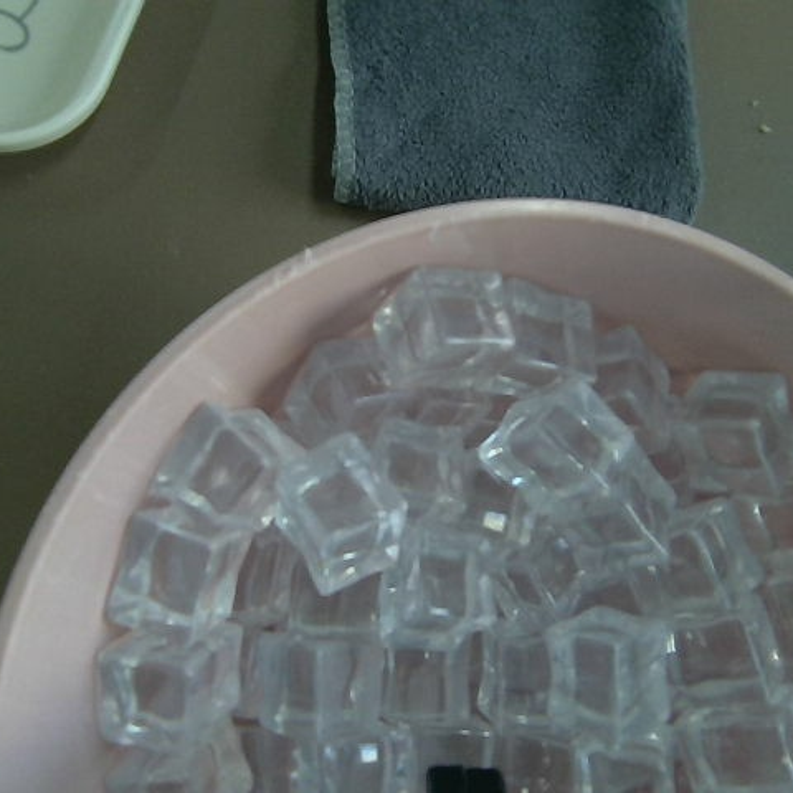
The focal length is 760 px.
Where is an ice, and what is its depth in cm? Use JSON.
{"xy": [342, 512], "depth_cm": 16.8}
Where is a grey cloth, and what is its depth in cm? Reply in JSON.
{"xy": [468, 98], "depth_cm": 24.7}
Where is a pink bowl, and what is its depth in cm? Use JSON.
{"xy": [714, 306], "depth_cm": 17.1}
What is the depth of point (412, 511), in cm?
17.3
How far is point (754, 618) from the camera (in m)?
0.180
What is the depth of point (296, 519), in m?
0.166
